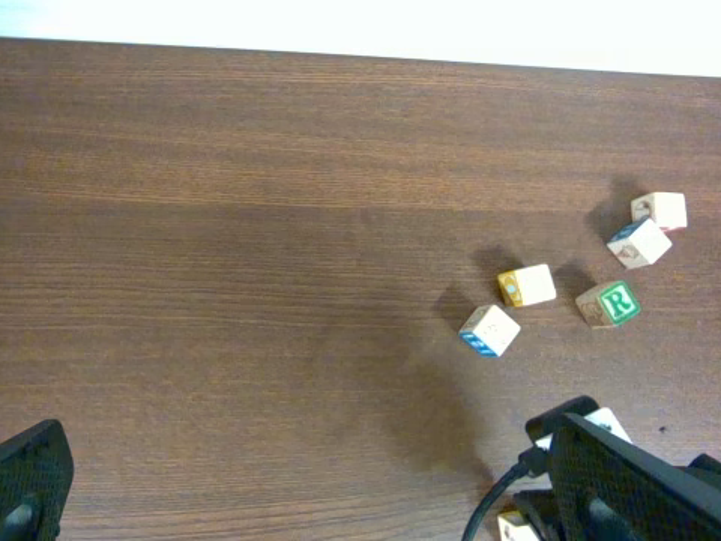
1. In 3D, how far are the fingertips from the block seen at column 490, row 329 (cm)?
The gap from the gripper tips to the block seen at column 490, row 329 is around 33 centimetres.
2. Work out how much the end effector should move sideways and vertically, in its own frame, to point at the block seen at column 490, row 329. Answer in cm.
To line the gripper up with the block seen at column 490, row 329 in its own frame, it should move 14 centimetres to the right and 14 centimetres down.
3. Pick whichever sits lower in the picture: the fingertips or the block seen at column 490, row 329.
In the picture, the fingertips appear lower than the block seen at column 490, row 329.
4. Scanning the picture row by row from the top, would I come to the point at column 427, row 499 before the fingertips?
No.
